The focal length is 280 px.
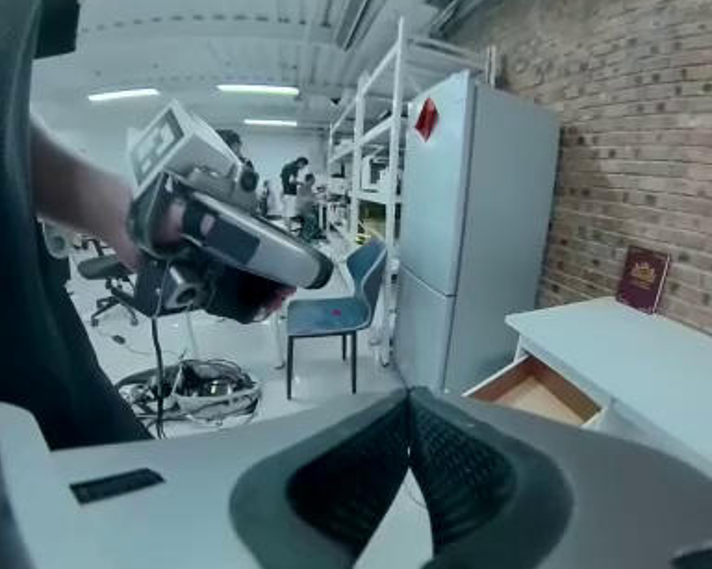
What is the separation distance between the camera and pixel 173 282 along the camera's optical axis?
201 mm

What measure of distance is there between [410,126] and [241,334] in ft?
5.775

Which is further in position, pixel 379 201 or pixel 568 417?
pixel 379 201

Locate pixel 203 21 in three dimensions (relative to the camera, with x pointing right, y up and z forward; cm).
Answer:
(-178.8, 268.5, 213.7)

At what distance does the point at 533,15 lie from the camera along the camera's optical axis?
92.3cm

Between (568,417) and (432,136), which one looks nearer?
(568,417)

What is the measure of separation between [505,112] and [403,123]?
60.0cm

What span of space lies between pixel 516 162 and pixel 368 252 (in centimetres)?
83.7

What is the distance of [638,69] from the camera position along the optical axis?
53.3 centimetres

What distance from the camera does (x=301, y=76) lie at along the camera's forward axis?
12.445 ft

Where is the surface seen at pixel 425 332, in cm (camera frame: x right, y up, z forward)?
(31.1, -22.5, 125.0)

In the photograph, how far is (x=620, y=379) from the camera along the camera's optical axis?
438 mm

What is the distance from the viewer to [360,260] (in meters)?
1.492

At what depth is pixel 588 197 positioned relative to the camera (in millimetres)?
895

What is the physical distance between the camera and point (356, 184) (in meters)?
2.175

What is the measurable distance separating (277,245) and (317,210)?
491.2 centimetres

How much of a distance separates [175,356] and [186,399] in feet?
2.103

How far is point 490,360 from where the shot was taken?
1.251 metres

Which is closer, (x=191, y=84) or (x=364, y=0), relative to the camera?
(x=364, y=0)

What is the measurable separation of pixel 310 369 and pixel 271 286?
1.564 metres

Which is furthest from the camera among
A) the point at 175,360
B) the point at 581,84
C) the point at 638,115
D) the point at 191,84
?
the point at 191,84

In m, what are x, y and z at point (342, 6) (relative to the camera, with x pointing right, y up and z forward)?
(-0.272, 2.716, 2.036)

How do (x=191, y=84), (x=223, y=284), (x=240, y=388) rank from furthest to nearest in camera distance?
1. (x=191, y=84)
2. (x=240, y=388)
3. (x=223, y=284)
